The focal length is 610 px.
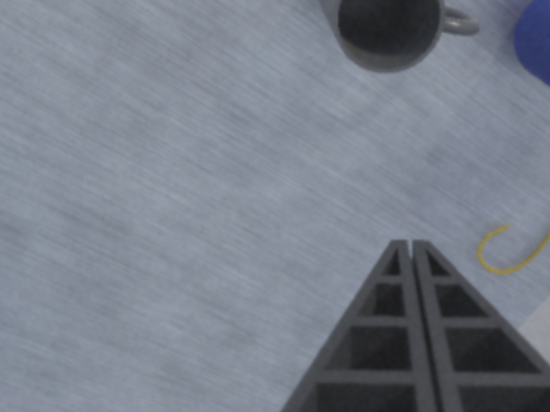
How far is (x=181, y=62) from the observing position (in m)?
0.445

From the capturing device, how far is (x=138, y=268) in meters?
0.529

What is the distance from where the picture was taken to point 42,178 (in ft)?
1.599

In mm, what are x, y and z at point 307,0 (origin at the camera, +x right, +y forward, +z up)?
(23, 424, 147)

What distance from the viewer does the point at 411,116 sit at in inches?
18.44

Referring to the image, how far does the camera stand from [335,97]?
460 millimetres

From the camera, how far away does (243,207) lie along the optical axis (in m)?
0.504

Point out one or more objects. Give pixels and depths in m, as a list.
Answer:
- mug [385, 9]: 0.423 m

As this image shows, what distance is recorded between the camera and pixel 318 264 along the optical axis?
53.4 cm

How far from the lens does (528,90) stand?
1.507 ft
